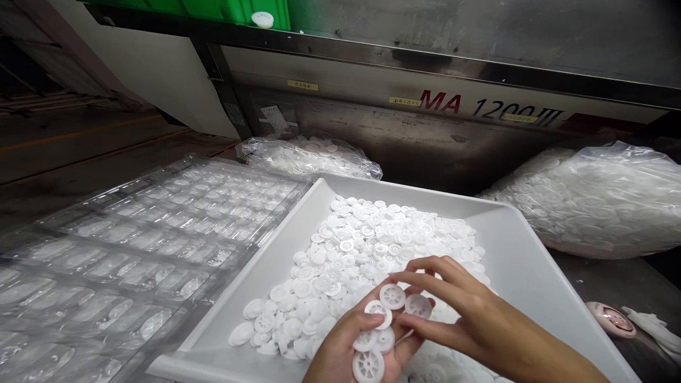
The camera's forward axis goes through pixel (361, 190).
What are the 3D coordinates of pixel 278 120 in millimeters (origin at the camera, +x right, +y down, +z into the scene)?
(-235, -262, 481)

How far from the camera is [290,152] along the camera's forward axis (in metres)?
0.429

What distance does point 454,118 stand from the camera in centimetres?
42.3

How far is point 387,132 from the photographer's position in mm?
477

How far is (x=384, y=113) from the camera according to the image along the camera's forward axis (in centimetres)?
43.3

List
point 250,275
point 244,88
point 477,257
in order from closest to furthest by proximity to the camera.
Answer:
point 250,275
point 477,257
point 244,88

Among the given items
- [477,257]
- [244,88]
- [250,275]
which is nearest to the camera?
[250,275]

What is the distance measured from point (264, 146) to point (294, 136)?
0.124 meters

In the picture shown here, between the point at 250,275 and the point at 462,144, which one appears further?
the point at 462,144

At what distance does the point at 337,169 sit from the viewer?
0.409m

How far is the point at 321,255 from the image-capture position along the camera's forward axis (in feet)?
1.040

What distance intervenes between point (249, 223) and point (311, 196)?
0.134m

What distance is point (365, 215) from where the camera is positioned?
415mm

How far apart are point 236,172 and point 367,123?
0.366 m

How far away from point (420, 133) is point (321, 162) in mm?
284

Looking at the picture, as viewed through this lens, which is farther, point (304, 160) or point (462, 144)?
point (462, 144)

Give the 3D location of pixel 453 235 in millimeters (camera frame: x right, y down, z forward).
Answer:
(209, 137, 393)

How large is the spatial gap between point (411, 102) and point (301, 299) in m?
0.557

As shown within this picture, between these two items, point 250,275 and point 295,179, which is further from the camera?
point 295,179

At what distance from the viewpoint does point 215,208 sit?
33.2cm

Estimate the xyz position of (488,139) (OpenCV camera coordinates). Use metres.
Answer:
(0.341, -0.184, 0.462)

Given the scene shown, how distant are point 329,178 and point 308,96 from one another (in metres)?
0.275

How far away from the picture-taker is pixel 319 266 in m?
0.304
